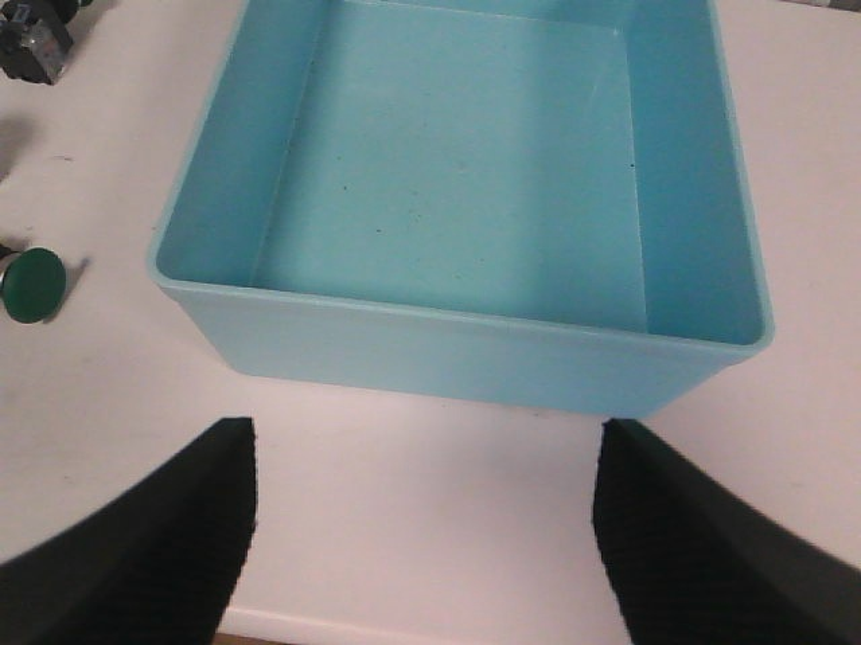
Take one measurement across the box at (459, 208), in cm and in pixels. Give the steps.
Physical size ≈ 23.3 cm
Opposite edges: (168, 208), (750, 208)
Apparent size = 750 − 168 = 582 px
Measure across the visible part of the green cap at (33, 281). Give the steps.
Physical size ≈ 3.6 cm
Opposite edges: (33, 249), (33, 321)
Apparent size = 321 − 249 = 72 px
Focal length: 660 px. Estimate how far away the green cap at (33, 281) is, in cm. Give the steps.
Depth = focal length × physical size / apparent size = 660 × 3.6 / 72 = 33.0 cm
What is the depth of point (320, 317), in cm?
25.4
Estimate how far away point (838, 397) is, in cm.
35.2
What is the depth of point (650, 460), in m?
0.097
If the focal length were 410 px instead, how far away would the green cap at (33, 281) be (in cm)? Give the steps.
Depth = focal length × physical size / apparent size = 410 × 3.6 / 72 = 20.5 cm
